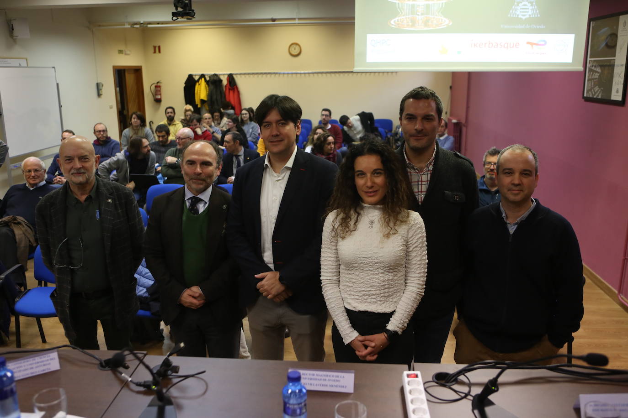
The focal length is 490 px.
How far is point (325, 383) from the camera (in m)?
1.457
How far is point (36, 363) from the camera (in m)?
1.587
